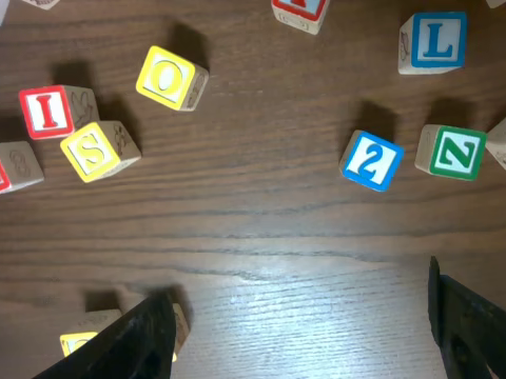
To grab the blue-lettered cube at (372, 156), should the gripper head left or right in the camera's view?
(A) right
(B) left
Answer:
A
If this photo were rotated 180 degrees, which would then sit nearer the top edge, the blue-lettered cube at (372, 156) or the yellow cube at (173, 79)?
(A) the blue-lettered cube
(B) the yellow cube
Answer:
A
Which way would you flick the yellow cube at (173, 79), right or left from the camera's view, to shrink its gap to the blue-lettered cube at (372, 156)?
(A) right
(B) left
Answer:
A
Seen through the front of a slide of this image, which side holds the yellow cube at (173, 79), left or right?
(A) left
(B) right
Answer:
A
